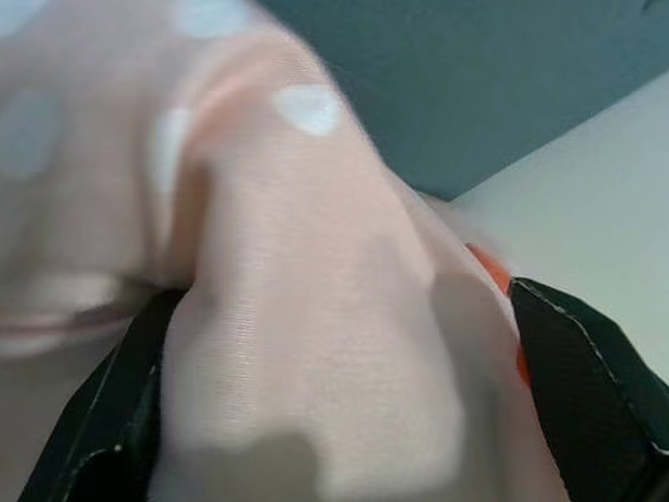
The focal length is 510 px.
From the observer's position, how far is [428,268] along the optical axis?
10.8cm

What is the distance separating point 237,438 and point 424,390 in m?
0.037

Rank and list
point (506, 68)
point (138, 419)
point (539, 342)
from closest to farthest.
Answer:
point (138, 419)
point (539, 342)
point (506, 68)

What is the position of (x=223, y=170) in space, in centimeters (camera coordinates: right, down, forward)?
(-1.6, -1.2, 7.2)

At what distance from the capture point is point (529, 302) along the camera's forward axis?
3.91 inches

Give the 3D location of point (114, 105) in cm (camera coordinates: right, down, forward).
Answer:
(-3.3, -2.2, 7.4)

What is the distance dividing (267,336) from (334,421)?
0.018 m

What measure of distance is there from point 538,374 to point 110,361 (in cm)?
7.5

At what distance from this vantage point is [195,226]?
0.258 feet

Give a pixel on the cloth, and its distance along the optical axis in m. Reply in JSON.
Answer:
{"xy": [330, 345], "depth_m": 0.083}

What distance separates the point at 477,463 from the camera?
3.73 inches

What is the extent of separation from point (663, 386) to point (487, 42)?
16.34 inches

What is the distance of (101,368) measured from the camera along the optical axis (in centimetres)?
7.5

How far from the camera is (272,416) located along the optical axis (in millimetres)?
74

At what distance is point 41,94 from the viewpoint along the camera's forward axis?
7.3 centimetres

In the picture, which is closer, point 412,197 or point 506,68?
point 412,197

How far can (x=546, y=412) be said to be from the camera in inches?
3.75
